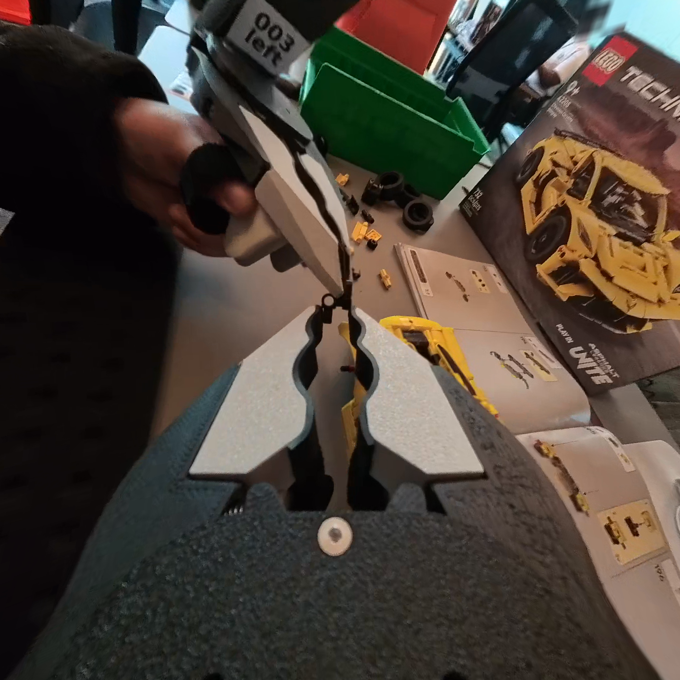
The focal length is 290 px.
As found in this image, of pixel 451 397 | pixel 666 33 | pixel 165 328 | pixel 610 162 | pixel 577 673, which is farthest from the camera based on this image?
pixel 666 33

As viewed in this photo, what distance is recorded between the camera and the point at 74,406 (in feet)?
0.511

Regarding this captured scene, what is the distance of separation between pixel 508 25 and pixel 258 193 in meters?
1.703

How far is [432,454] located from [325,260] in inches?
3.89

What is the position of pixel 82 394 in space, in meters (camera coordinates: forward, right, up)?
(0.160, -0.144, -0.031)

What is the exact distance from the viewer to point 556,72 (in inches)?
96.33

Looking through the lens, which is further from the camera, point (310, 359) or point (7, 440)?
point (7, 440)

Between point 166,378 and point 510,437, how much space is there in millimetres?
210

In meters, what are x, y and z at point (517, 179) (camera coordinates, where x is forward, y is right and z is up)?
(0.446, 0.278, 0.251)

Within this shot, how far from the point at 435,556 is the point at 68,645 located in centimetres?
5.6

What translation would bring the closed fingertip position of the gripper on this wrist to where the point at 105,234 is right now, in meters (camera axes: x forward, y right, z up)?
(0.060, -0.174, 0.063)

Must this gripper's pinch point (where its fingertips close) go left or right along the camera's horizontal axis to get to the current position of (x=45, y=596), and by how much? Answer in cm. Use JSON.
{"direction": "left", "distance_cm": 12.4}

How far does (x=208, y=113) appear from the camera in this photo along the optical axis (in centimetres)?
13.2

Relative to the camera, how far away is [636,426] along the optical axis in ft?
1.284

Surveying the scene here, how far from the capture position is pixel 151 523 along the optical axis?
0.055 meters

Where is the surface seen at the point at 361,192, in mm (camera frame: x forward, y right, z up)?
(437, 33, 226)

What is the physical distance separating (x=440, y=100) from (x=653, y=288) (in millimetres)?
497

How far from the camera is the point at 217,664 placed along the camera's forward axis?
3.7 cm

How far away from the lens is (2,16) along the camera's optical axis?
636 mm

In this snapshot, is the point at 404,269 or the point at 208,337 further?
the point at 404,269

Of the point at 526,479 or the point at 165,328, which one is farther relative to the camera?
the point at 165,328

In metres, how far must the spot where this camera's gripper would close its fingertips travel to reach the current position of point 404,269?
0.246

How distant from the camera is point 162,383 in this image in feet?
0.651

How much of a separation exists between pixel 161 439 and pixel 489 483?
7.7cm

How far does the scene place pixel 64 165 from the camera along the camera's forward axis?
17.8 cm

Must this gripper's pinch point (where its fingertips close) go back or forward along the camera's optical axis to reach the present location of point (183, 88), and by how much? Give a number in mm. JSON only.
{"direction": "forward", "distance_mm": 239}

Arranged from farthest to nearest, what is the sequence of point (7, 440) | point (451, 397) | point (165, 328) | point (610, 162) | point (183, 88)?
point (183, 88)
point (610, 162)
point (165, 328)
point (7, 440)
point (451, 397)
